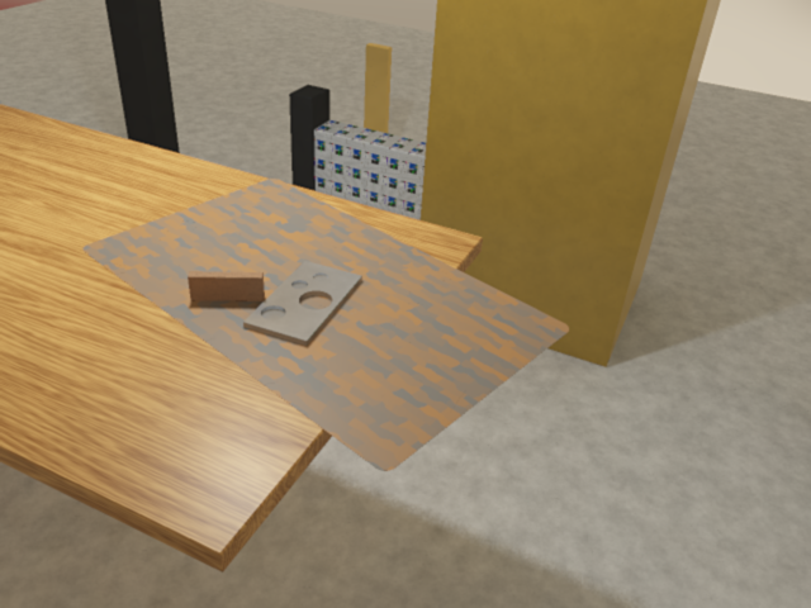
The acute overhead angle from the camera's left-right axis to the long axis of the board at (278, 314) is 69 degrees.
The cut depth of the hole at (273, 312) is 0.006 metres.
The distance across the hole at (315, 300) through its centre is 0.048 metres.
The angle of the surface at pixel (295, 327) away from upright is 90 degrees.
